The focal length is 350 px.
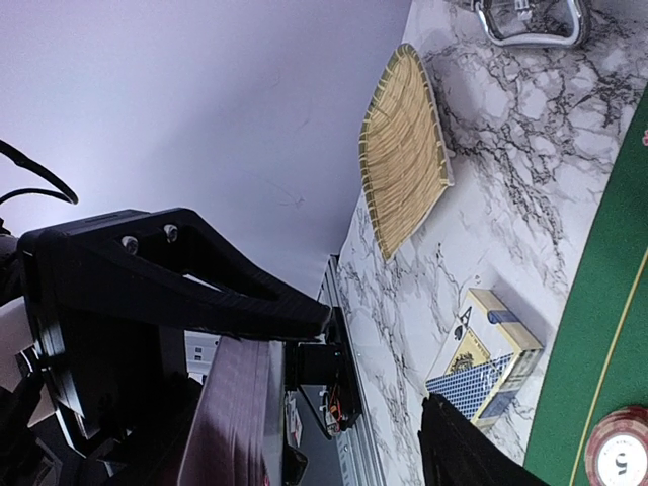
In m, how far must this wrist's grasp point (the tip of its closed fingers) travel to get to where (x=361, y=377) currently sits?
0.36

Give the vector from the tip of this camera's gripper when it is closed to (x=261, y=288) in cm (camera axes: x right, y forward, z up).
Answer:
(-1.8, 1.7, 3.7)

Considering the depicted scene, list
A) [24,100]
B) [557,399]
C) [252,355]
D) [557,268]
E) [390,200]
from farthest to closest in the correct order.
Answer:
[24,100]
[390,200]
[557,268]
[557,399]
[252,355]

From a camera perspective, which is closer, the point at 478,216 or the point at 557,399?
the point at 557,399

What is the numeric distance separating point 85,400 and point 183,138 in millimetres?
471

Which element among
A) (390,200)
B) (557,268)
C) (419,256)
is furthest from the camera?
(390,200)

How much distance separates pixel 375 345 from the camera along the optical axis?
1.325 feet

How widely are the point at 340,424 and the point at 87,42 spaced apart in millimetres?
666

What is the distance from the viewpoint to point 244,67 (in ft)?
1.46

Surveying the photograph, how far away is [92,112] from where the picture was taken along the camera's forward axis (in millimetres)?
443

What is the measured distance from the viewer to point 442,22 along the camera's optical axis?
12.08 inches

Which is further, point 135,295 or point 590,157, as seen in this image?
point 590,157

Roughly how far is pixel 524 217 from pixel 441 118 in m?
0.15

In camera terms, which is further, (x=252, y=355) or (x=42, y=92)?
(x=42, y=92)

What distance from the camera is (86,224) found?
98 millimetres

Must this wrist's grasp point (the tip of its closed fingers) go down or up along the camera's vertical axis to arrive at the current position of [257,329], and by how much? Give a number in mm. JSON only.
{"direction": "up", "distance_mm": 29}

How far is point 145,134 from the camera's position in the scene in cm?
48.2

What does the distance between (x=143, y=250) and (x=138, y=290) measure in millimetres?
23

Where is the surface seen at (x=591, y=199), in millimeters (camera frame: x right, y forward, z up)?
(143, 141, 21)

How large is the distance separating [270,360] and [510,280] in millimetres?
181

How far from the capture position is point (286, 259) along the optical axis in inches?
25.98

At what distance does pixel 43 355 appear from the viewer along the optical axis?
0.10 metres

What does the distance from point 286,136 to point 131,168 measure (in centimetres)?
26.1

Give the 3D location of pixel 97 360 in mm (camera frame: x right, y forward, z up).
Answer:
(-77, 102, -43)

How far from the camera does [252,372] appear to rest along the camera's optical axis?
7.4cm

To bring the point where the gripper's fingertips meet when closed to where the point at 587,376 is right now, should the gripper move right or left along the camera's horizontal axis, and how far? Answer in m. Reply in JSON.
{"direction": "right", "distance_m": 0.132}

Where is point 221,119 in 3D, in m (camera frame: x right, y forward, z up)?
(-0.141, 0.490, 0.181)
